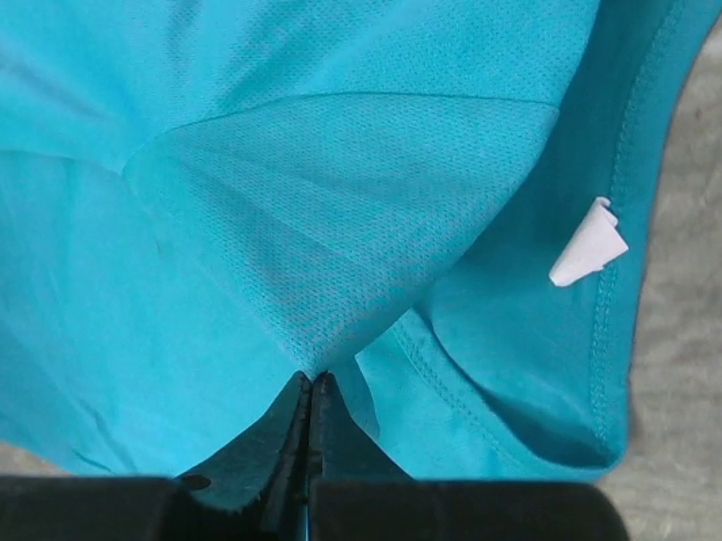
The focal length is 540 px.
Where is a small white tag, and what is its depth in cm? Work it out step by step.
Location: (595, 244)
Edges: (573, 236), (609, 260)
Apparent size = √((609 − 573)² + (260 − 236)²) = 43 px
Physical size ≈ 1.4 cm
Depth = focal length × physical size ÷ apparent size = 540 × 1.4 ÷ 43 = 17.6 cm
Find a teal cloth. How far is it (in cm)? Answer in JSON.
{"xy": [170, 204], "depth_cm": 18.7}
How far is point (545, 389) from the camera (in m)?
0.209
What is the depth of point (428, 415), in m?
0.238
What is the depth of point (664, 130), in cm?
16.2
